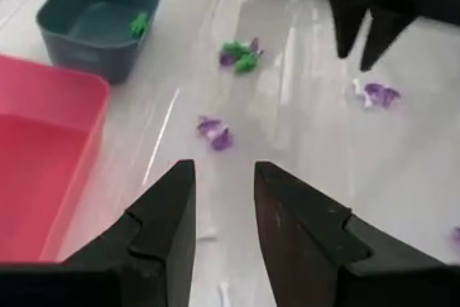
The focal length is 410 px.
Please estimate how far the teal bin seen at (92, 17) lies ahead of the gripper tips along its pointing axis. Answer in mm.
406
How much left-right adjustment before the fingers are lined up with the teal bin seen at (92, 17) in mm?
129 to the left
